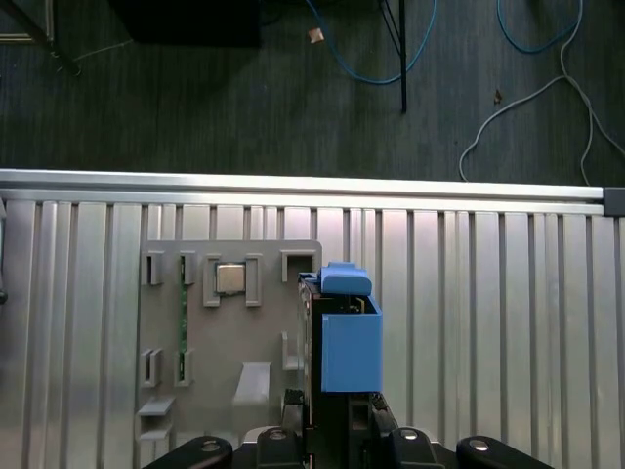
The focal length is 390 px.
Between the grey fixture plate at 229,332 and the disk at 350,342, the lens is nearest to the disk.
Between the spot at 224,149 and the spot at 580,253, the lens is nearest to the spot at 580,253.
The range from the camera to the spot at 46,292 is 433 mm.
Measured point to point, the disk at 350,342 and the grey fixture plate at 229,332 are 346 mm apart.
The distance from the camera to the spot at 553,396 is 475 mm.
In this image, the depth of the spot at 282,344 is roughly 436 mm.
